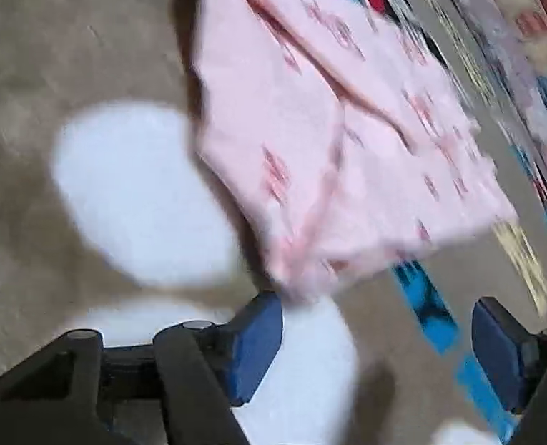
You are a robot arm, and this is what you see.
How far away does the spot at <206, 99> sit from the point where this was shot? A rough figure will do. 17 centimeters
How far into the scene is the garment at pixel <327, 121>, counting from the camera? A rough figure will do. 23 centimeters
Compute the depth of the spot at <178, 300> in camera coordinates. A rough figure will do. 13 centimeters
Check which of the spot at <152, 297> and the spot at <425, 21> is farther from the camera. The spot at <425, 21>
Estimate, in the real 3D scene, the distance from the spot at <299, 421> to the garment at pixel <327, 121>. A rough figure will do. 13 centimeters
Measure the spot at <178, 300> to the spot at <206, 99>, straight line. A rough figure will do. 7 centimeters
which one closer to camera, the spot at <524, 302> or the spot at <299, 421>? The spot at <299, 421>
